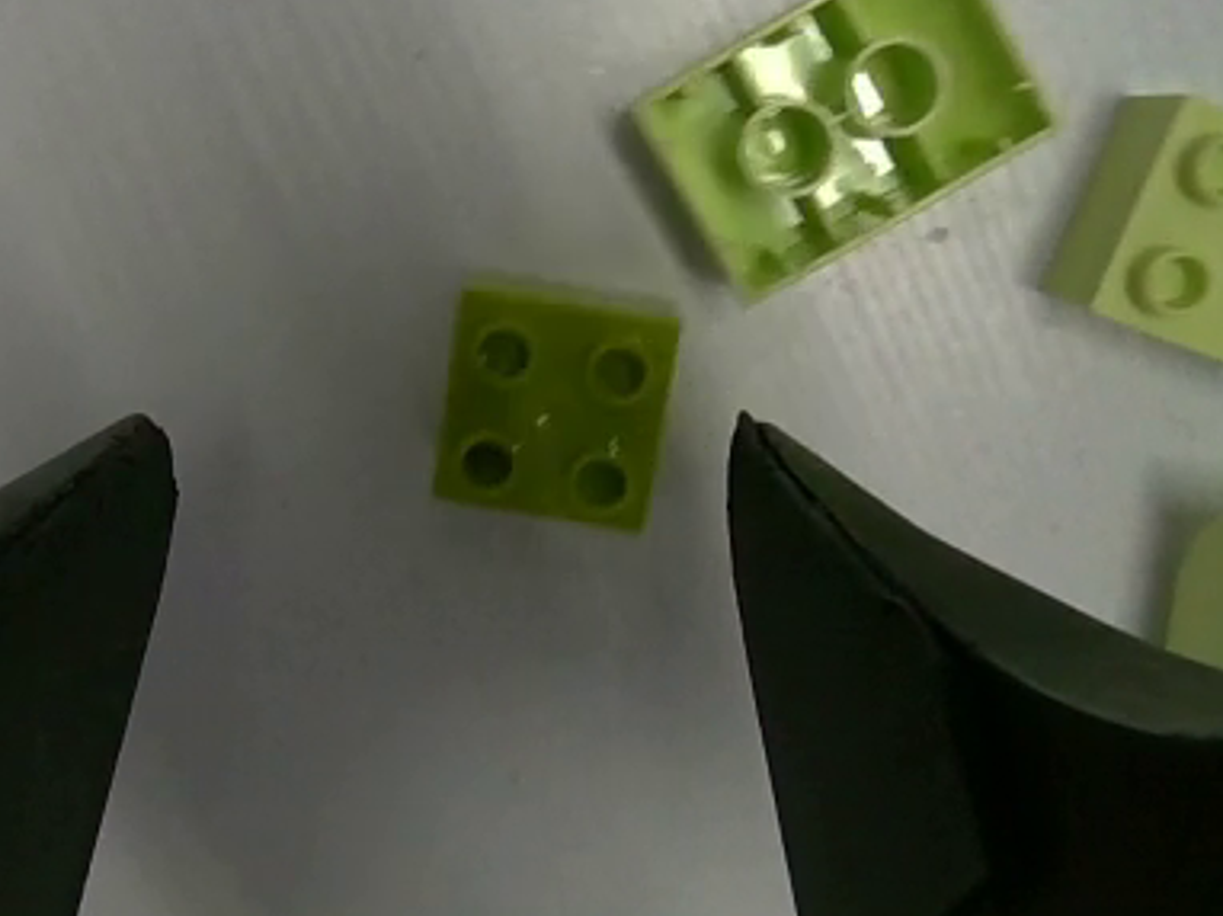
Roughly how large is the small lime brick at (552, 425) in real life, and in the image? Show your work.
Real size ≈ 3.2 cm
Edge pixels: (538, 515), (573, 294)
Apparent size = √((573 - 538)² + (515 - 294)²) = 224 px
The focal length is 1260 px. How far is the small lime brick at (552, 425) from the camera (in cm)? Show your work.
Depth = focal length × real size / apparent size = 1260 × 3.2 / 224 = 18.0 cm
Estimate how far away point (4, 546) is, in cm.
10.3
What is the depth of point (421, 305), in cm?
19.5
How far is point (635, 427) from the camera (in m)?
0.176
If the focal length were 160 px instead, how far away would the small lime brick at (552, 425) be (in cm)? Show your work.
Depth = focal length × real size / apparent size = 160 × 3.2 / 224 = 2.3 cm
